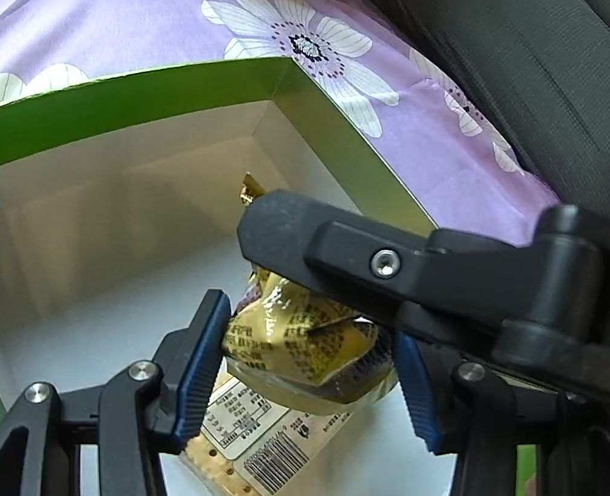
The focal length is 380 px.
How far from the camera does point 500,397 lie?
6.8 cm

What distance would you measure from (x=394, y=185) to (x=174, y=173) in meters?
0.125

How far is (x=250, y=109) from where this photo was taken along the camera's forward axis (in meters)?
0.219

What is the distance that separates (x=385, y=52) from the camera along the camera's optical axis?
0.429 metres

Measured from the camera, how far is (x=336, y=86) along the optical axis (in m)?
0.346

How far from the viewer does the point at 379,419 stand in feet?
0.629

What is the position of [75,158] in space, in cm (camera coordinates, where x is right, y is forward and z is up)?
(-11.3, 15.4, 4.1)

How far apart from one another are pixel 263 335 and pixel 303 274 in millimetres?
28

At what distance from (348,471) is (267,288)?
13.0cm

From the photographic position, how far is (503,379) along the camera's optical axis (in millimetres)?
73

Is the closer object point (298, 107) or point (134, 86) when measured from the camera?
point (134, 86)

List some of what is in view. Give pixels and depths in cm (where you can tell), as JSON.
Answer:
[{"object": "grey sofa", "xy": [523, 9], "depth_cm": 46.2}, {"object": "green box", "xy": [110, 115], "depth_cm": 14.9}, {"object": "clear cracker pack", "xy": [250, 441]}, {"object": "gold snack bag", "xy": [305, 344], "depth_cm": 9.4}]

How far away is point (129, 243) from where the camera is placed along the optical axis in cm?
17.6

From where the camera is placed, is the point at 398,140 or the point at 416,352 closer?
the point at 416,352

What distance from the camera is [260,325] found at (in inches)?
3.86

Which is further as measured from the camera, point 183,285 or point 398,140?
point 398,140

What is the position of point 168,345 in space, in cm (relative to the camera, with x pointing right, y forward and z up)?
(-3.4, 8.8, -2.5)

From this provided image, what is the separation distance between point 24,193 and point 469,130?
474mm
